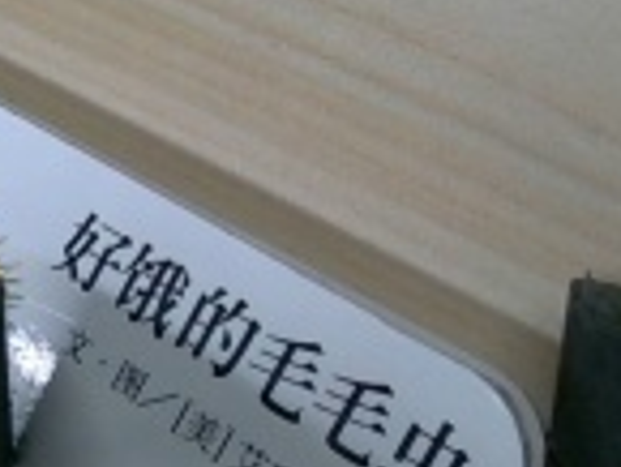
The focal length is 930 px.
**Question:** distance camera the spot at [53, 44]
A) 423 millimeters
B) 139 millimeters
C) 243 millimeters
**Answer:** B

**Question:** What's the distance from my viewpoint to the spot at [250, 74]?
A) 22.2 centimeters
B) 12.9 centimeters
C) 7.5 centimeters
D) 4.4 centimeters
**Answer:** B

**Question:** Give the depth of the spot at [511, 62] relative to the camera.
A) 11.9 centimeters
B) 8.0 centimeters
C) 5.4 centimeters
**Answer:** A

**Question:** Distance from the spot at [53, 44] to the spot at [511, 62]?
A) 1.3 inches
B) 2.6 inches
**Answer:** B

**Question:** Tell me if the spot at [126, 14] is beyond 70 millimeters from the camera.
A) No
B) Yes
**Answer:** B

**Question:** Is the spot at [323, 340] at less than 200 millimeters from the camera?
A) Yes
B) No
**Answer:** A

